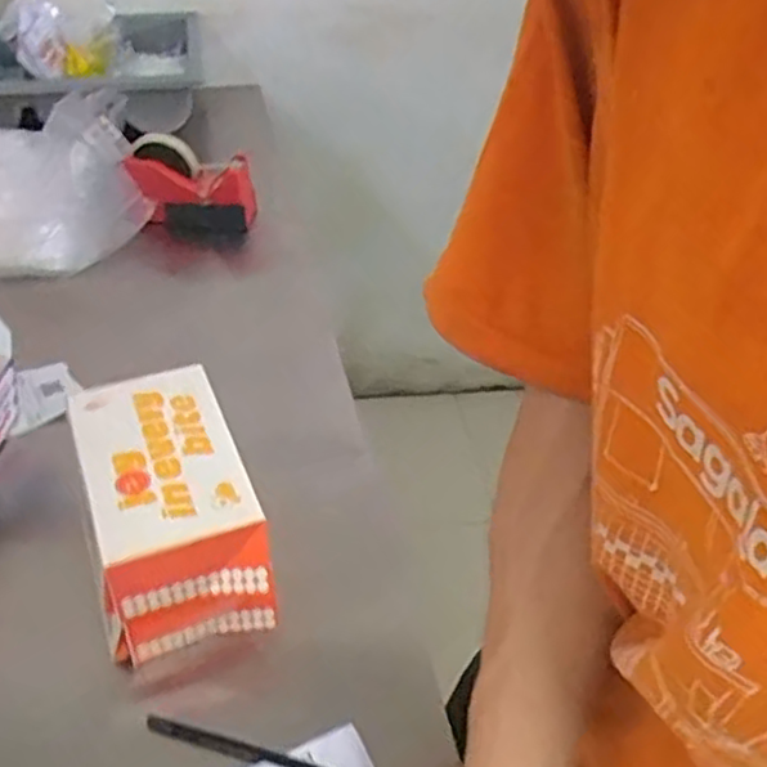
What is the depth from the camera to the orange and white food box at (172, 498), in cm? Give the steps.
Edge pixels: (149, 374), (196, 644)
Real size across the view ≈ 20.8 cm
Apparent size = √((196 - 149)² + (644 - 374)²) = 274 px
Focal length ≈ 840 px
Distance from the camera = focal length · real size / apparent size = 840 · 20.8 / 274 = 63.8 cm
